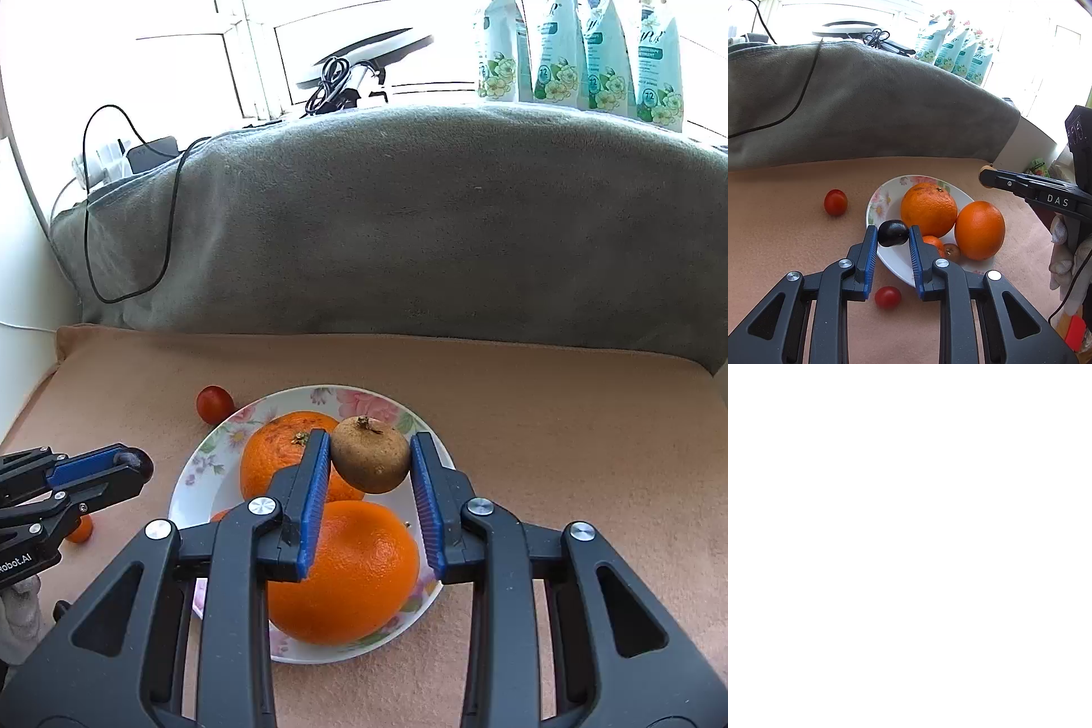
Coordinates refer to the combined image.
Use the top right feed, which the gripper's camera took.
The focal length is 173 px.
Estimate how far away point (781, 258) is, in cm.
14.6
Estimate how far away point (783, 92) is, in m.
0.160
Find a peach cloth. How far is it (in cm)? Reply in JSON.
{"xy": [756, 238], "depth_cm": 14.9}
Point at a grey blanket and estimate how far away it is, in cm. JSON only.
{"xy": [840, 106], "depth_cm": 19.6}
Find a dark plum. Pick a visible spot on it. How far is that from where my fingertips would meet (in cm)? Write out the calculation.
Where the fingertips would meet: pixel (893, 230), depth ≈ 13.1 cm
Dark plum: pixel (893, 233), depth ≈ 11.6 cm
Ahead = object depth − fingertip depth = 11.6 − 13.1 = -1.5 cm
Right of the fingertips ≈ 0.0 cm
Down from the fingertips ≈ -0.2 cm
Total distance = √(ahead² + right² + down²) = √((-1.5)² + 0.0² + (-0.2)²) = 1.5 cm
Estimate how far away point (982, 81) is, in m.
0.429
